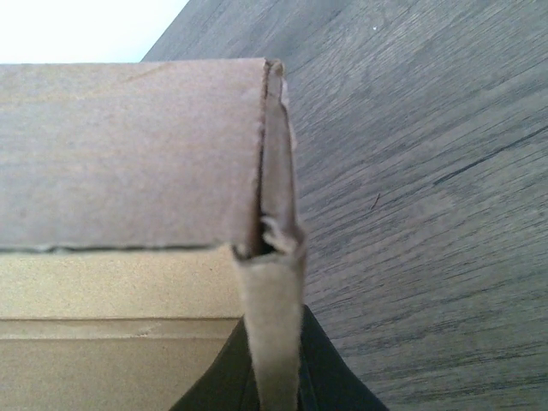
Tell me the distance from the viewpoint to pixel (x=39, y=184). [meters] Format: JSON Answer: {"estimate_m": 0.064}
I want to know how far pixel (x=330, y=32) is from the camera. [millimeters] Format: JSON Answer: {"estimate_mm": 243}
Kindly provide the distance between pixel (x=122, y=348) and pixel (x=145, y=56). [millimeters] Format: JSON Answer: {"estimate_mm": 507}
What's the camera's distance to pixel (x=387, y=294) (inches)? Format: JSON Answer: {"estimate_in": 6.4}
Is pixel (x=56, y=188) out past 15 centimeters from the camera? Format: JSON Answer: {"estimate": false}
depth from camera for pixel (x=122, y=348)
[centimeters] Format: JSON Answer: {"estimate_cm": 11.7}
